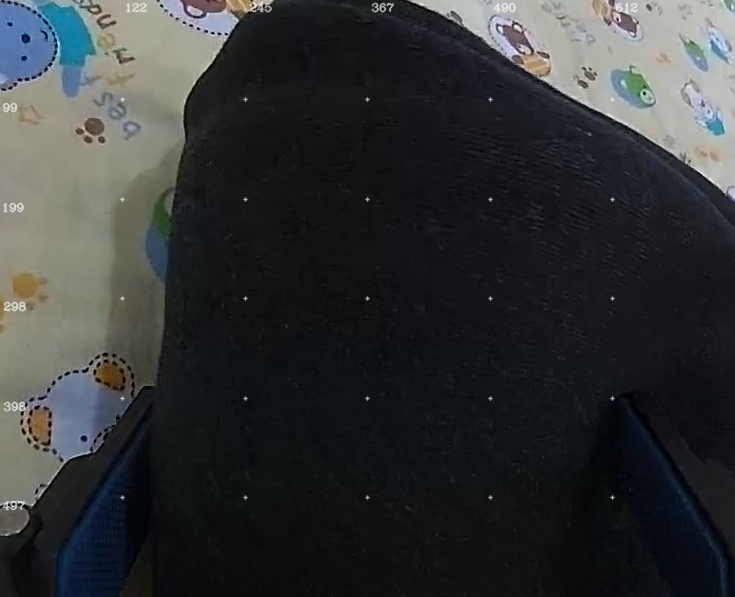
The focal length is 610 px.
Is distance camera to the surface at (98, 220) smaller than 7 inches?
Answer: Yes
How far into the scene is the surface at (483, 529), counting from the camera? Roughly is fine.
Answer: Close to 4 inches.
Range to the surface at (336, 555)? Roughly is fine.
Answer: I'd estimate 3 inches.
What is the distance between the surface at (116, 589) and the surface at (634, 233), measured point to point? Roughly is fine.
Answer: About 4 inches.
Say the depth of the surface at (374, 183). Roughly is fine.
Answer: Close to 4 inches.
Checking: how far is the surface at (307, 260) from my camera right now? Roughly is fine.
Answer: I'd say 4 inches.
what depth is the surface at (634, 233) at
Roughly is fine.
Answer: Somewhere near 4 inches.
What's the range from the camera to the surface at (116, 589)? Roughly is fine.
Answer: I'd say 3 inches.
